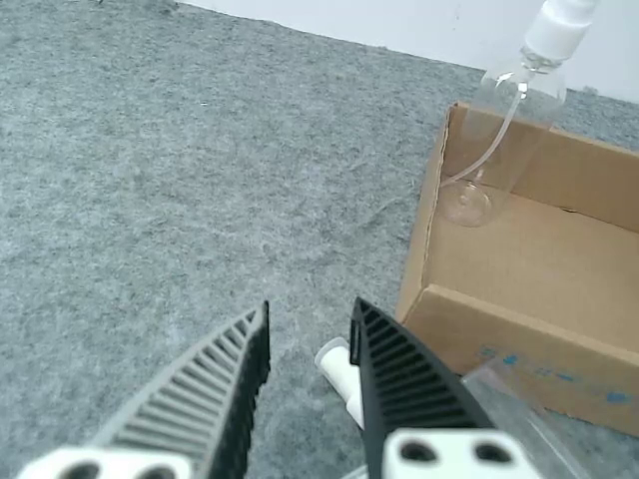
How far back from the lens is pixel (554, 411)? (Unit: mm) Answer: 201 millimetres.
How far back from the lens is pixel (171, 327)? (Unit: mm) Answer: 214 millimetres.
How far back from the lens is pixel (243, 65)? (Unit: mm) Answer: 371 millimetres.
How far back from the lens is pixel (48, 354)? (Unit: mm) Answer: 200 millimetres.
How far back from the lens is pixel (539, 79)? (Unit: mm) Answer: 226 millimetres.
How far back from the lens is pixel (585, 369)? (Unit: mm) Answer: 179 millimetres.
